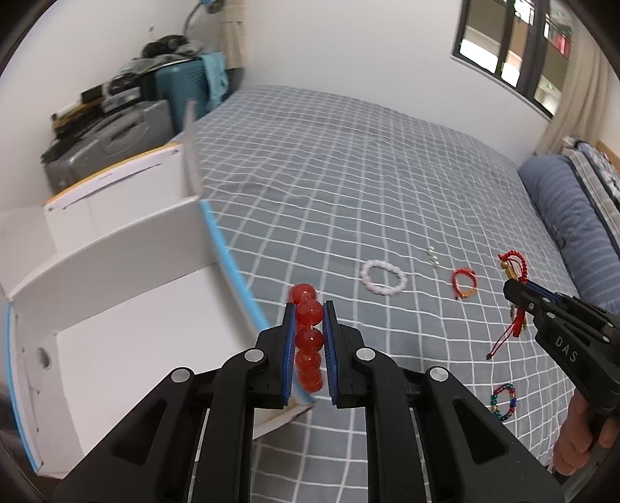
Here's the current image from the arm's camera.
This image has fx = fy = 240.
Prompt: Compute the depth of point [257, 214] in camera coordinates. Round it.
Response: Roughly 0.42 metres from the viewpoint.

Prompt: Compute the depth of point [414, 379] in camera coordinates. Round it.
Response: Roughly 0.07 metres from the viewpoint.

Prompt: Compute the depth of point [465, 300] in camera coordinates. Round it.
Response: Roughly 0.35 metres from the viewpoint.

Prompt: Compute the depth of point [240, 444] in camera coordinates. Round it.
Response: Roughly 0.04 metres from the viewpoint.

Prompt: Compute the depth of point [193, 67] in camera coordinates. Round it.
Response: Roughly 0.61 metres from the viewpoint.

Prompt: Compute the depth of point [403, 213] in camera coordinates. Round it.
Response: Roughly 0.49 metres from the viewpoint.

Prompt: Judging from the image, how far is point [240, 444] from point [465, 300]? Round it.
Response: 0.43 metres or so.

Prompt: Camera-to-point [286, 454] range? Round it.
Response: Its depth is about 0.19 metres.

